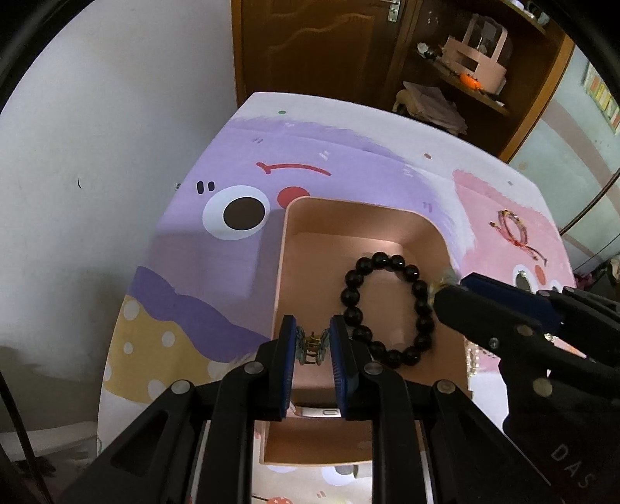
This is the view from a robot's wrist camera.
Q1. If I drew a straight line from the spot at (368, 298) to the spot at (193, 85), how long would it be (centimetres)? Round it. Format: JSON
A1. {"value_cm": 108}

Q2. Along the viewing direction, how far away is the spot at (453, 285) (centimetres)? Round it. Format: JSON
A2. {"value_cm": 9}

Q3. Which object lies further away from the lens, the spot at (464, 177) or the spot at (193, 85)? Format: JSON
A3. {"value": "spot at (193, 85)"}

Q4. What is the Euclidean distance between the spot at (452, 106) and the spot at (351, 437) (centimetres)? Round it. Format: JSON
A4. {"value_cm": 133}

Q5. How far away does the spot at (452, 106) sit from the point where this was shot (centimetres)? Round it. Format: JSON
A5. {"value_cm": 83}

